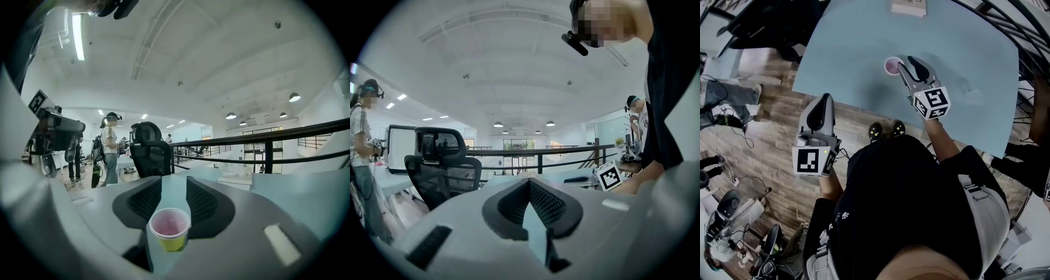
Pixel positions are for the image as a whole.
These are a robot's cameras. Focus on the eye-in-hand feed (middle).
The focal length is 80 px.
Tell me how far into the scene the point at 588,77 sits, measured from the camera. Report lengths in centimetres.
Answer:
246.4
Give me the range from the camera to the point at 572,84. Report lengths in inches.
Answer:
120.8
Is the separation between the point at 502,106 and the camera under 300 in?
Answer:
Yes.
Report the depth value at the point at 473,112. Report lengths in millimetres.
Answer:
4148
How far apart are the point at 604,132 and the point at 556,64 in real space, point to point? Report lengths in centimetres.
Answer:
448.3
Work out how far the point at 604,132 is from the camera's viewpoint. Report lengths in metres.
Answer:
3.832
